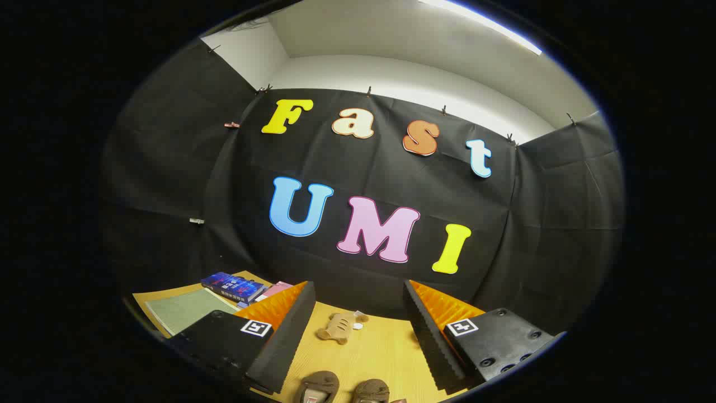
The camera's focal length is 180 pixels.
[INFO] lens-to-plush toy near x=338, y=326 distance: 53 cm
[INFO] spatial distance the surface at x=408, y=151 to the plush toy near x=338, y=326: 99 cm
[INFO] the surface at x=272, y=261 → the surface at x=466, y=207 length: 113 cm
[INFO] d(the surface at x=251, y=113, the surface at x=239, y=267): 129 cm
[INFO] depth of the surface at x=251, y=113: 103 cm
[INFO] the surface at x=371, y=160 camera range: 93 cm
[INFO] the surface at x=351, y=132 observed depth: 96 cm
